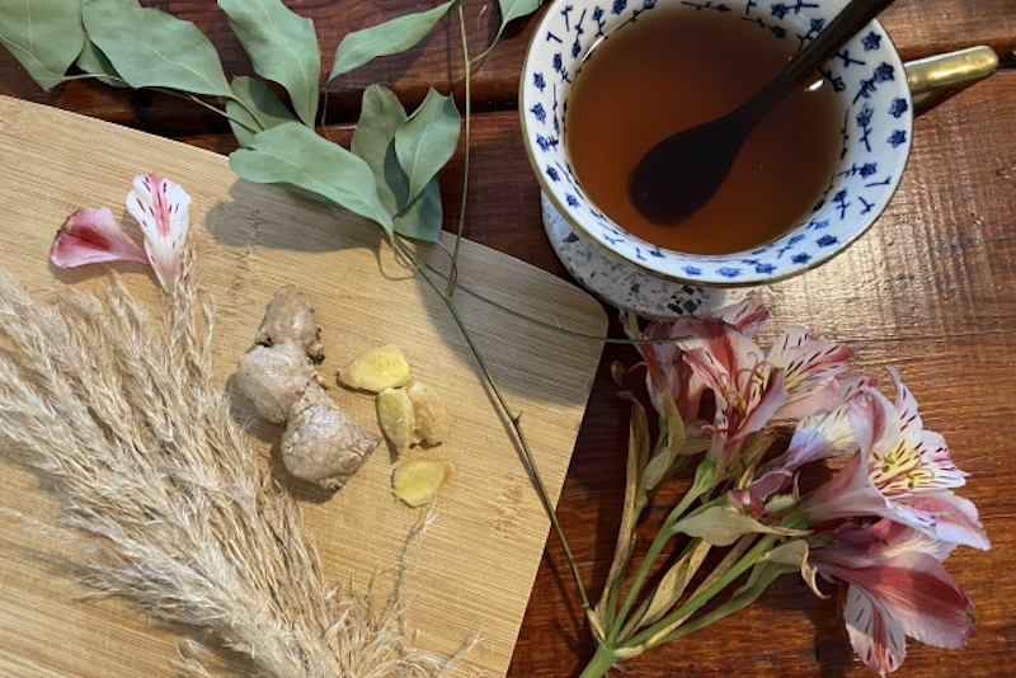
Which is larger in absolute terms, the ginger root at (300,395) or the cut ginger piece at (376,370)?
my pick is the ginger root
How wide is the pink alstroemeria flower at (899,472) where the fingers would close on it?
Around 2.1 inches across.
Please work out how wide the cut ginger piece at (376,370) is.
Around 0.5 inches across.
need distance the pink alstroemeria flower at (899,472) to the cut ginger piece at (376,370)
They're about 5.9 inches apart.
